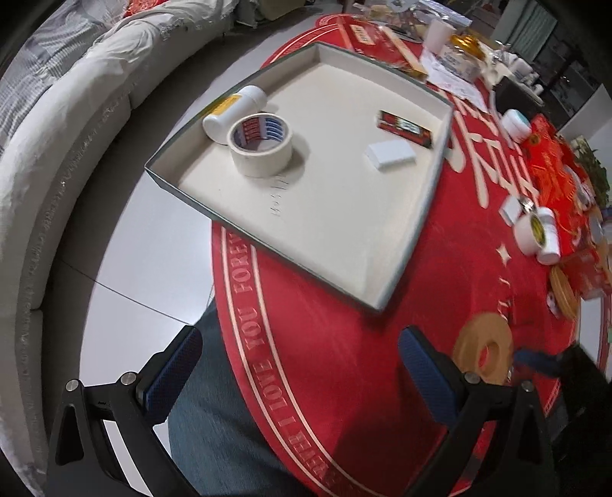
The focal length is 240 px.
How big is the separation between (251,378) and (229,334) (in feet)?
0.116

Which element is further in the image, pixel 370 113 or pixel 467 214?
pixel 370 113

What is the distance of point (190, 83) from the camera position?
802 mm

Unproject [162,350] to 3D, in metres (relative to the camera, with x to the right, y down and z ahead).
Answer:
(-0.384, 0.248, 0.540)

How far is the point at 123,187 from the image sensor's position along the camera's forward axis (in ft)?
2.116

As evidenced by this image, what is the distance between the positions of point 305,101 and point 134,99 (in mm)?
818

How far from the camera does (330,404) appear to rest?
0.483ft

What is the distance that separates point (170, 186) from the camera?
14.9cm

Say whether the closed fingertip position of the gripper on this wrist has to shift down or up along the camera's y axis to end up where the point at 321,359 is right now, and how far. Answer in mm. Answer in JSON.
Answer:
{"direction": "down", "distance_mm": 35}

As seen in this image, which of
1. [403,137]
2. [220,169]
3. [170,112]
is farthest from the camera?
[170,112]

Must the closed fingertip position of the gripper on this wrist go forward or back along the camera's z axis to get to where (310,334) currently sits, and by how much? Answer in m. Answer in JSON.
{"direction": "forward", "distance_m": 0.030}

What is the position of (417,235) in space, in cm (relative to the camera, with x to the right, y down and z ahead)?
(9.8, -2.1, 17.9)

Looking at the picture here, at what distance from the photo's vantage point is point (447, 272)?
178mm

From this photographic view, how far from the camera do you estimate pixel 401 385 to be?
0.152 metres

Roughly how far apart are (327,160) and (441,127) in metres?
0.176

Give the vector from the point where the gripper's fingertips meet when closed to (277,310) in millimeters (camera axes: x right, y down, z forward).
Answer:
(-16, 0, 33)

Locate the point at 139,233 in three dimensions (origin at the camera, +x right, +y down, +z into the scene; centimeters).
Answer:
(-50.8, -8.8, 61.4)

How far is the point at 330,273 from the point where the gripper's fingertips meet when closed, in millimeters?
51

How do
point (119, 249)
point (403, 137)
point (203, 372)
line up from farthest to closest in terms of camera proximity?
1. point (119, 249)
2. point (403, 137)
3. point (203, 372)

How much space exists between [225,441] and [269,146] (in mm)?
250

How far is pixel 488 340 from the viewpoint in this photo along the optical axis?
0.158 metres

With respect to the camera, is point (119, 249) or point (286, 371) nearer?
point (286, 371)

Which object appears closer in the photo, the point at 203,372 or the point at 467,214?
the point at 203,372

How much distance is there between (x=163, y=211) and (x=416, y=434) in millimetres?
783

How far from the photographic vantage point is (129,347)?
52.8 cm

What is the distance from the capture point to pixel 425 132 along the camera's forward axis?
204mm

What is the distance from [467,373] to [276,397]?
12.7 centimetres
